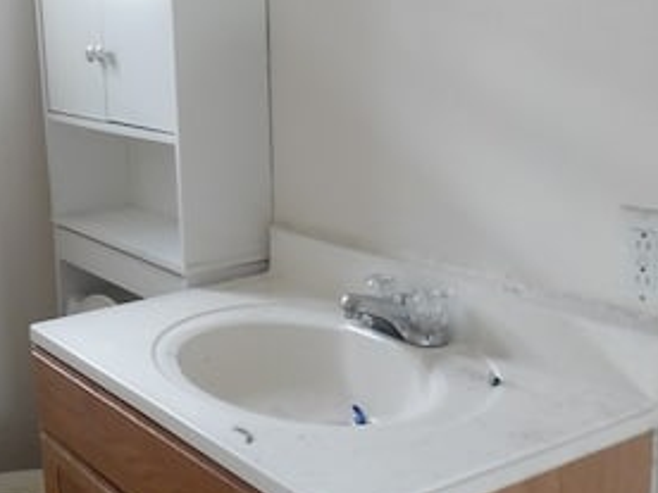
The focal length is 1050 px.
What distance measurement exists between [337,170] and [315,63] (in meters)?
0.19

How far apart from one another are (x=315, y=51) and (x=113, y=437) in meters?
0.76

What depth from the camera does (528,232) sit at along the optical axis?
155 centimetres

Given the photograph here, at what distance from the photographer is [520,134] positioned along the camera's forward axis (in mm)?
1527

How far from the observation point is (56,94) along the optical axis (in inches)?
89.4

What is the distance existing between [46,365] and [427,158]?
723mm

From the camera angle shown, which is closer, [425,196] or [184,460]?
[184,460]

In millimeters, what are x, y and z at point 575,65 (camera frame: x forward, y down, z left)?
(1435, -238, -319)

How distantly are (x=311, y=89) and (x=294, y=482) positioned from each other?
0.88m

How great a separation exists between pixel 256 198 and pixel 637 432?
2.88ft

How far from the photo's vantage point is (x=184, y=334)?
173cm

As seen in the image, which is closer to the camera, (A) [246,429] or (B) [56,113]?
(A) [246,429]

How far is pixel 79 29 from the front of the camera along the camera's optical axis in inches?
84.1

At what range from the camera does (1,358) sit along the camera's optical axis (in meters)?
2.46

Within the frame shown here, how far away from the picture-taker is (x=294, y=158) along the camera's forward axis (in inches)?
77.5

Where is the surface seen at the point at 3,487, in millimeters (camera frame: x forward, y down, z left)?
(2258, 532, 715)

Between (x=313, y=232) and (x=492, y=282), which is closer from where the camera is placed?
(x=492, y=282)

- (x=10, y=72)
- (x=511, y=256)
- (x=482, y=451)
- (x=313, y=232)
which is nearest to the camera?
(x=482, y=451)

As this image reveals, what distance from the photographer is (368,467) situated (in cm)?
124

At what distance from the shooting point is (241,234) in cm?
202

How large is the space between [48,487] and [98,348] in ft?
1.17

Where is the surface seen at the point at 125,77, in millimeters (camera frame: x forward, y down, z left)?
(2019, -331, 398)

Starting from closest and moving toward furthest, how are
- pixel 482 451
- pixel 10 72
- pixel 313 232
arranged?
pixel 482 451 < pixel 313 232 < pixel 10 72
